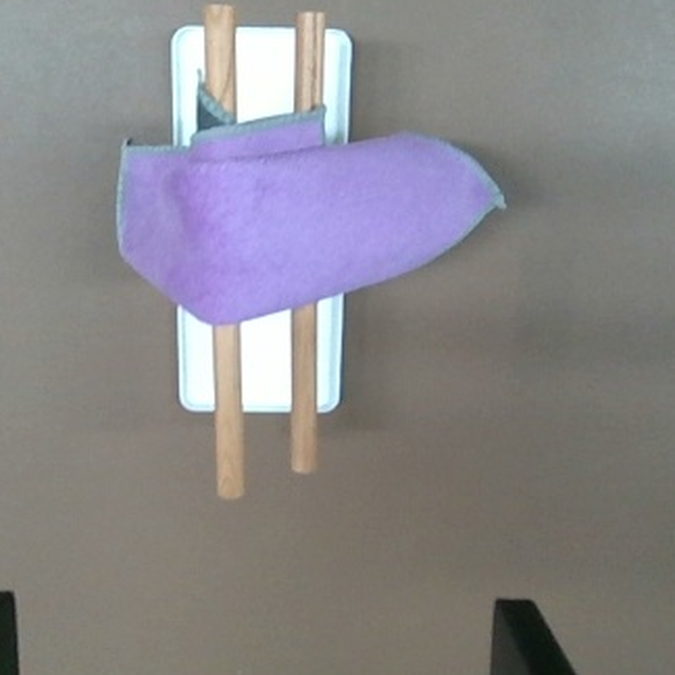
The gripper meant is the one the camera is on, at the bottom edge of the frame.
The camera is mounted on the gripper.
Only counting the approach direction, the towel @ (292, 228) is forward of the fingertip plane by 22.4 centimetres.
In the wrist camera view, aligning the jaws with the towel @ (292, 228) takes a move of 0.2 centimetres to the right and 9.5 centimetres up.
